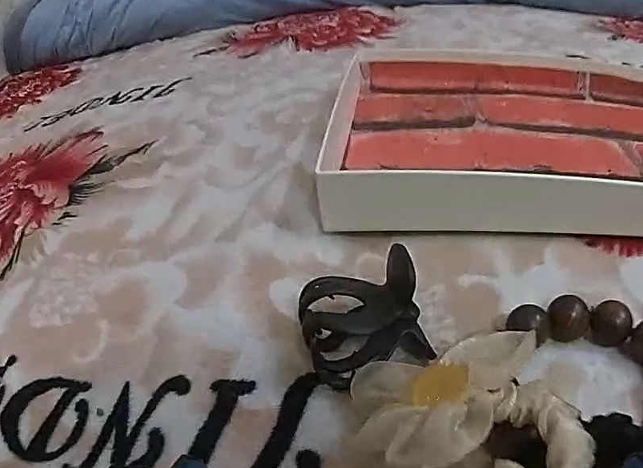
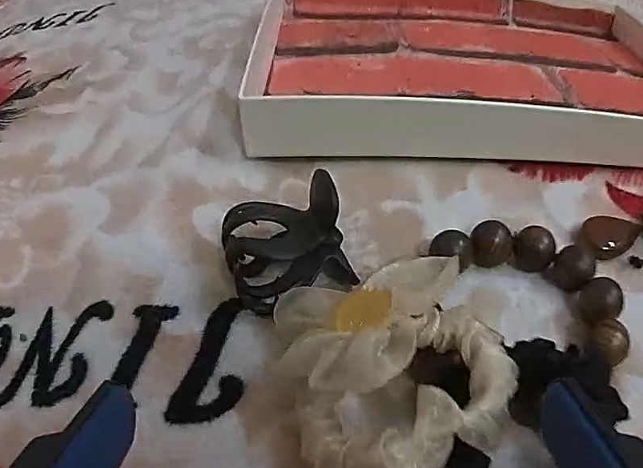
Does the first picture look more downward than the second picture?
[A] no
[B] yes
[A]

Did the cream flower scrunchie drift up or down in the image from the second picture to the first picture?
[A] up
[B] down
[B]

